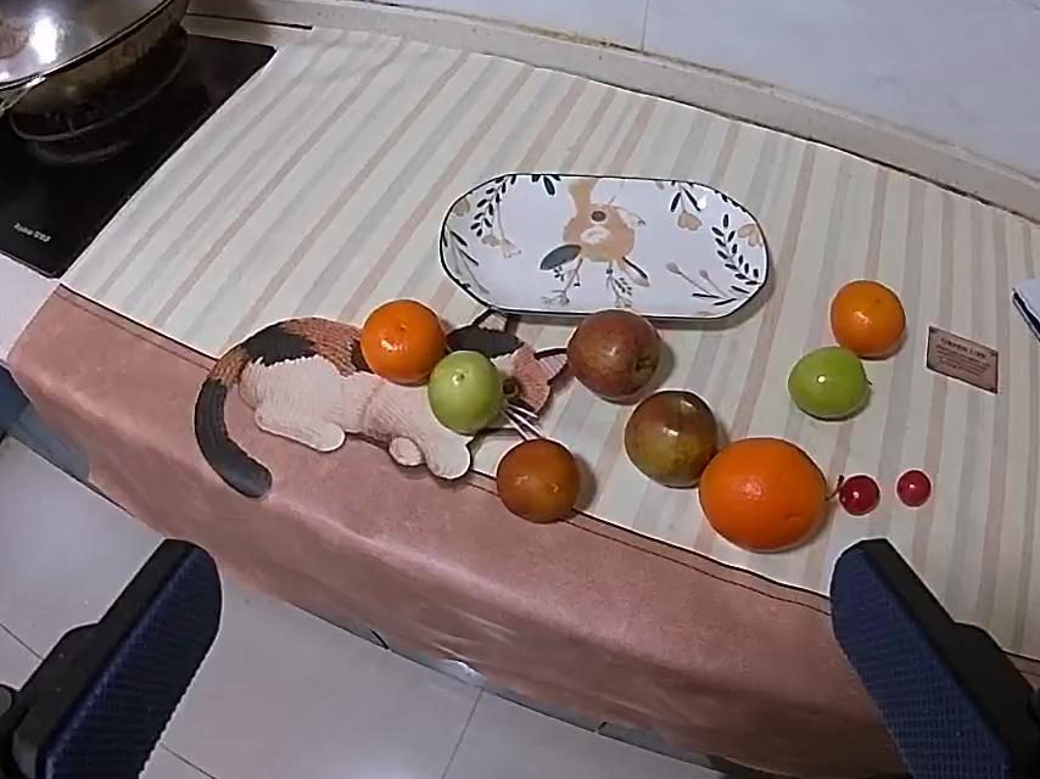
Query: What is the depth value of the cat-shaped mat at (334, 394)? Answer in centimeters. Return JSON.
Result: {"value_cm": 56.8}
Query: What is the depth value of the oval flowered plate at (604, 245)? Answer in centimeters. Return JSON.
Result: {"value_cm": 65.0}
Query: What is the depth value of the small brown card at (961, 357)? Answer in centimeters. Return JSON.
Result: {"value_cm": 58.4}
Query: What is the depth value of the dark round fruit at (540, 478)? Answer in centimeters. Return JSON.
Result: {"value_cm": 47.5}
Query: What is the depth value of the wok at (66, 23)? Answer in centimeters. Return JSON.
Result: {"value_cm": 62.3}
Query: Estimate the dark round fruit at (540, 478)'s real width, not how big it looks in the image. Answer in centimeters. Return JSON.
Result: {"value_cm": 5.6}
